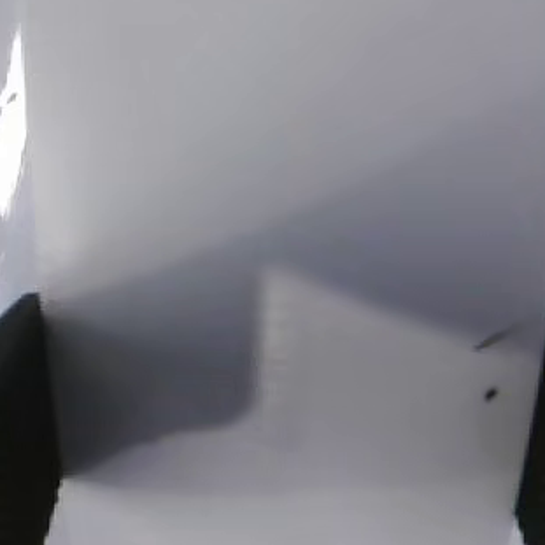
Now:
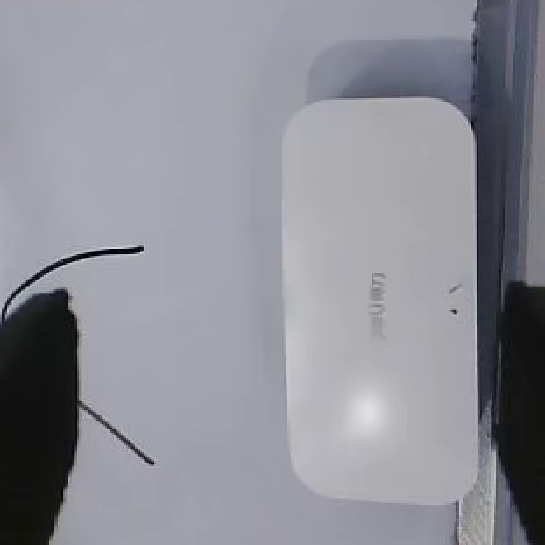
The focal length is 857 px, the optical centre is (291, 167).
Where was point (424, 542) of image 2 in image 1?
out of view
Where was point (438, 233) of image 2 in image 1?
out of view
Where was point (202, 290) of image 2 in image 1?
out of view
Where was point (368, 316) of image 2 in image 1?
out of view
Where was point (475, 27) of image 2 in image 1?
out of view
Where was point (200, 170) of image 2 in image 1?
out of view
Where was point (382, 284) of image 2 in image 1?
out of view
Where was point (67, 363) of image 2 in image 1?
on the gripper
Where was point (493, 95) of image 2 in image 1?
out of view
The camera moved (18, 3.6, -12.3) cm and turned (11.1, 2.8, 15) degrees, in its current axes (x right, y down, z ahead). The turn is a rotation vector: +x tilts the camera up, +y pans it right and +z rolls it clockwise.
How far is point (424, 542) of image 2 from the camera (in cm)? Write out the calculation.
Match in image 1: out of view, so can't triangulate
Depth by eye ≈ 29.5 cm
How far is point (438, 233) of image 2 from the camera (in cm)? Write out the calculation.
Match in image 1: out of view, so can't triangulate
Depth by eye ≈ 27.8 cm
